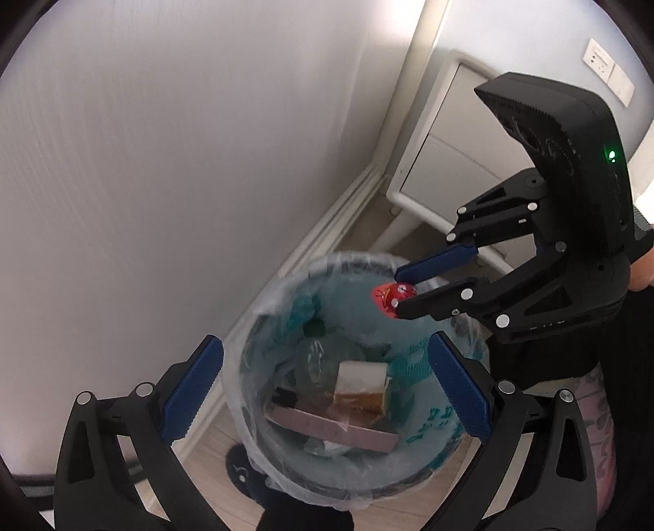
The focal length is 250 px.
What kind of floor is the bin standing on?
It stands on a light, wood-look floor.

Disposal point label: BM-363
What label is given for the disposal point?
BM-363

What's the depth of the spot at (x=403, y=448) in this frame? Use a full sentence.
The camera's distance to the spot at (x=403, y=448) comes out to 22.0 centimetres.

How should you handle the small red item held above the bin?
Grip it lightly.

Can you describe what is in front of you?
A lined trash bin stands beside a pale wall, with a plastic bottle, a pink box and other packaging inside. A black gripper with blue pads holds a small red item over it. A white cabinet with drawers stands behind, and a person's foot is visible near the bottom.

